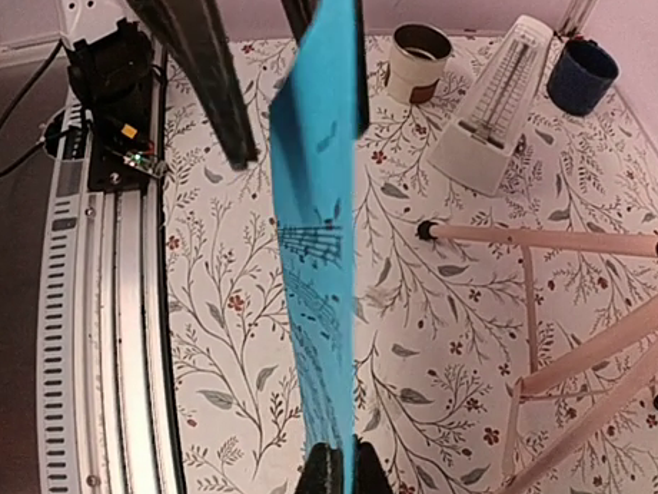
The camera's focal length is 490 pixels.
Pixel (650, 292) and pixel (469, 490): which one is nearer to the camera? pixel (469, 490)
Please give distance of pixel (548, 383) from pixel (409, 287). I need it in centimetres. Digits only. 17.3
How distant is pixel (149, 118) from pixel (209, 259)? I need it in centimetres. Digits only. 19.7
